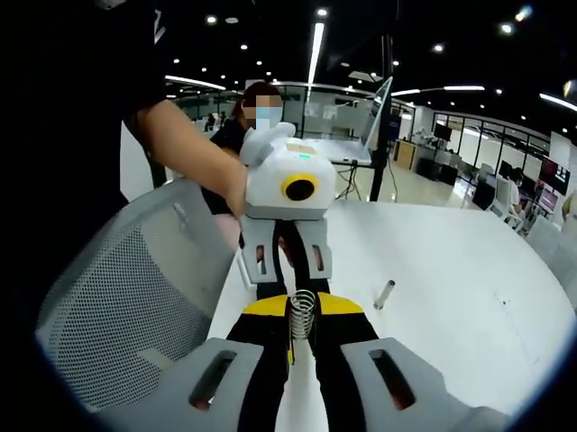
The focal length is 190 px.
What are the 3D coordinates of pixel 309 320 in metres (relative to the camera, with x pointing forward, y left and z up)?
(0.112, -0.009, -0.070)

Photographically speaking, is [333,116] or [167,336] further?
[333,116]

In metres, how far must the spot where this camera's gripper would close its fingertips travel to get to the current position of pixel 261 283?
0.035

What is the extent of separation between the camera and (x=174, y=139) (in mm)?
214

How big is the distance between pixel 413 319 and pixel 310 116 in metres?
5.875

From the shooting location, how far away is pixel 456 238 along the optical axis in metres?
0.434

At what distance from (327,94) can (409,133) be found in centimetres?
287.1

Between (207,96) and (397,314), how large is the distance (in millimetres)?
6233

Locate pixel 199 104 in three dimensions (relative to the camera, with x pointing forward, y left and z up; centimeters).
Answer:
(454.3, 286.7, 326.1)

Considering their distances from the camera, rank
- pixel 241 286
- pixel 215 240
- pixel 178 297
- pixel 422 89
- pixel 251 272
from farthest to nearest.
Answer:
pixel 422 89, pixel 215 240, pixel 241 286, pixel 178 297, pixel 251 272

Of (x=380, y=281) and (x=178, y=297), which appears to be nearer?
(x=178, y=297)

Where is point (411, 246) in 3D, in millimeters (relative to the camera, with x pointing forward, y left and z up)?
(402, -283, -79)

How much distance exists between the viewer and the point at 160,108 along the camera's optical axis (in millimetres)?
213

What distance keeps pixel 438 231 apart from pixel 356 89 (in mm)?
5880

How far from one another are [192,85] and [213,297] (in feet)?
20.743

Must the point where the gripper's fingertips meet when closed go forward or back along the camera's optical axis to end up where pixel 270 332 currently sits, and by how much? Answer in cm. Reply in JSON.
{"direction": "back", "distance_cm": 5.5}

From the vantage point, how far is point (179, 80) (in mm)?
3893

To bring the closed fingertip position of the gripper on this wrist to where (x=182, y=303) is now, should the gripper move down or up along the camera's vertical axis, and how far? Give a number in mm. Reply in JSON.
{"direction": "down", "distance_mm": 64}

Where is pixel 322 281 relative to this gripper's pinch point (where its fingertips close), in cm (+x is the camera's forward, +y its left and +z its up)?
(2.9, -1.9, 0.4)

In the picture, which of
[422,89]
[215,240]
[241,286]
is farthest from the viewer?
[422,89]

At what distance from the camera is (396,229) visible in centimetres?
47.2

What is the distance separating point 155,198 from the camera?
0.718 feet

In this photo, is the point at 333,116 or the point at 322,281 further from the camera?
the point at 333,116

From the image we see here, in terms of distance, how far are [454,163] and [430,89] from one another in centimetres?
229.5

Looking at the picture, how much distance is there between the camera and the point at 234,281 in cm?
29.5

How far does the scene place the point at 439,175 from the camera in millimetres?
3893

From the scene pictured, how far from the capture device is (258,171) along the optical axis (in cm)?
14.2
